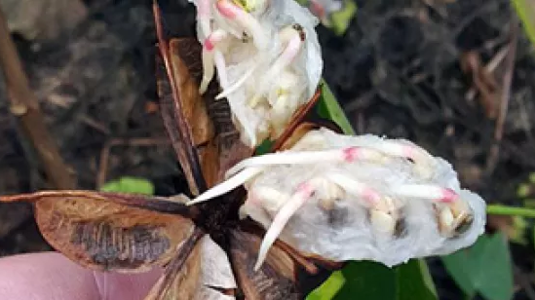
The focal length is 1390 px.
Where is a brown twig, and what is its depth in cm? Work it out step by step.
Pixel: (504, 99)
Edge pixels: (490, 173), (515, 19)
Span in pixels = sqrt((515 - 490)**2 + (173 - 19)**2) = 156 px
Physical span ~ 5.3 cm
Depth = focal length * physical span / span in pixels = 1390 * 5.3 / 156 = 47.2 cm
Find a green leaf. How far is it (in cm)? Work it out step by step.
Pixel: (483, 269)
Edge pixels: (457, 251), (512, 288)
Span in pixels = sqrt((512 - 457)**2 + (288 - 251)**2) = 66 px
Physical span ~ 1.9 cm
Depth = focal length * physical span / span in pixels = 1390 * 1.9 / 66 = 40.0 cm
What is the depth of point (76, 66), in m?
0.455
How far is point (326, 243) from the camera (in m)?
0.268
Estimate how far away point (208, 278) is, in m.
0.277
